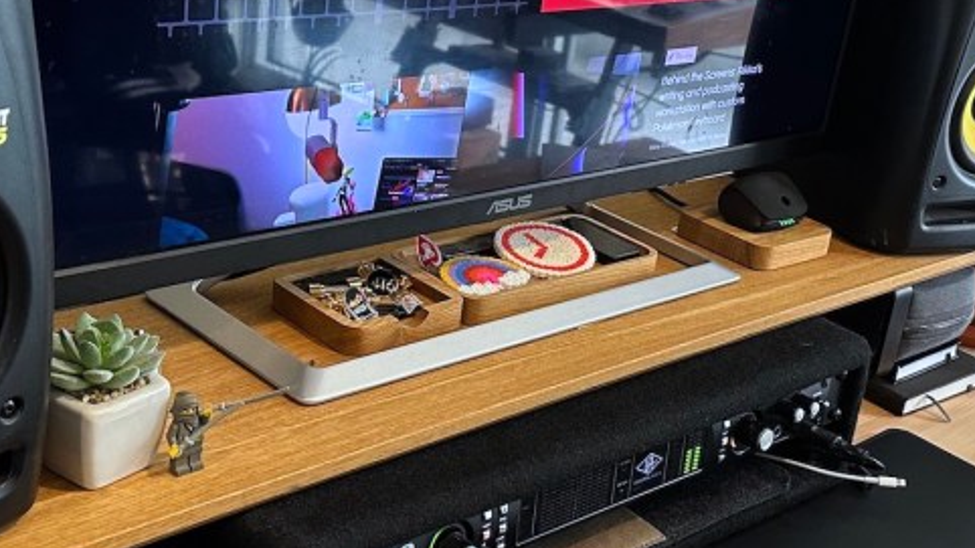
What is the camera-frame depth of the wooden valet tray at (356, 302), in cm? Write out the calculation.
Edges: (289, 323), (449, 289)
Actual span parallel to the image plane: about 11.0 cm
Apparent span = sqrt((449 - 289)^2 + (323 - 289)^2) = 164 px
Focal length: about 1430 px
Distance from the camera = focal length * actual span / apparent span = 1430 * 11.0 / 164 = 95.9 cm
